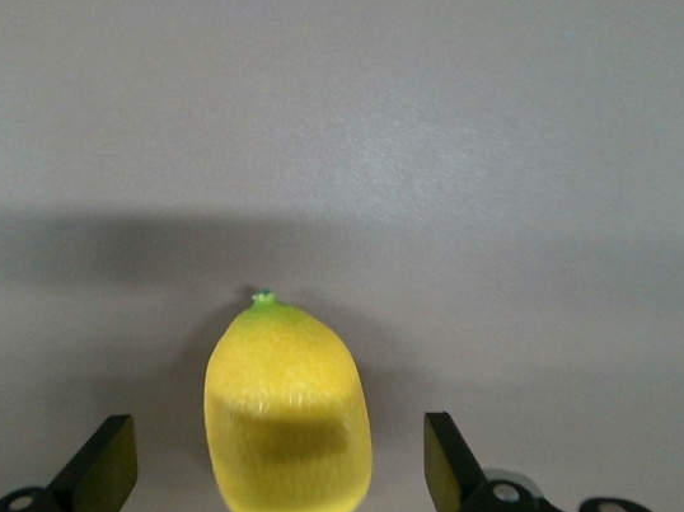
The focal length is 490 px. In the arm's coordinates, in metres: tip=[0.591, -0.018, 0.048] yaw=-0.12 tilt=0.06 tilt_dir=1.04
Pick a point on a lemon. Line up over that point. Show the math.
Lemon: at (282, 402)
Spot straight below the gripper: (281, 421)
Offset right in the picture ≈ 0.001 m
Offset up in the picture ≈ 0.008 m
Picture right, in the arm's axes = (cos(yaw), sin(yaw)) = (cos(-0.12), sin(-0.12)) = (0.993, -0.120)
Picture up, in the arm's axes = (-sin(yaw), cos(yaw)) = (0.120, 0.993)
Move = offset right × picture right + offset up × picture up = 0.001 × (0.993, -0.120) + 0.008 × (0.120, 0.993) = (0.002, 0.008) m
New position = tip + move = (0.591, -0.018) + (0.002, 0.008) = (0.593, -0.010) m
Distance to move = √(0.002² + 0.008²) = 0.008 m
Lined up already (within 0.02 m)? 0.008 < 0.02, so yes
